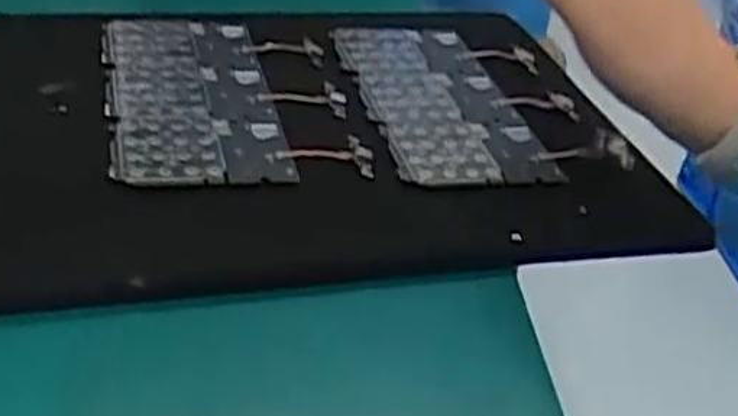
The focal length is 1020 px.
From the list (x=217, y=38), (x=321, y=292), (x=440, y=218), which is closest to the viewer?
(x=321, y=292)

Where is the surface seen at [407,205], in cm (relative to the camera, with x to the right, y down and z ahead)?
(1.7, -0.1, 45.1)

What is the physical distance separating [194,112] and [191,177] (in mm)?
57

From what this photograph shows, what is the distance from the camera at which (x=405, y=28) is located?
1.907 feet

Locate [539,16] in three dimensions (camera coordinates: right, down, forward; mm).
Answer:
(154, -173, 918)

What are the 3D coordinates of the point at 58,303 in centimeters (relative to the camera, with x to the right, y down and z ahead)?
(-11.5, 3.5, 37.7)

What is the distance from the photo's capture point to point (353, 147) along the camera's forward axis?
475 mm

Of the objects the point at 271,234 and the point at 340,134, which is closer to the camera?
the point at 271,234

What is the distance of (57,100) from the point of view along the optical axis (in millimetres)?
479

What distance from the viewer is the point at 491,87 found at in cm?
53.7

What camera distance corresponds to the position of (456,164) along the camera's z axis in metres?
0.47

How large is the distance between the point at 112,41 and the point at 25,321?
7.77 inches

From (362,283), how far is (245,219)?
0.06 m

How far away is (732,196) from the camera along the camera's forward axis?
0.38m

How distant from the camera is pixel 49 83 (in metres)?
0.49

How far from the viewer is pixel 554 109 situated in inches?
21.12

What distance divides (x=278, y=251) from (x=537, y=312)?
0.514 ft

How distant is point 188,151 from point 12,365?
11.9 centimetres

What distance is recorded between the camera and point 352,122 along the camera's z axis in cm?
49.7

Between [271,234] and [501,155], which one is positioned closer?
[271,234]

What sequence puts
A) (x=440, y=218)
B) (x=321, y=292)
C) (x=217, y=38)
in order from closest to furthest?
(x=321, y=292), (x=440, y=218), (x=217, y=38)

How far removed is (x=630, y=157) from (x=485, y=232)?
3.80 inches

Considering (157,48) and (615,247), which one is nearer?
(615,247)
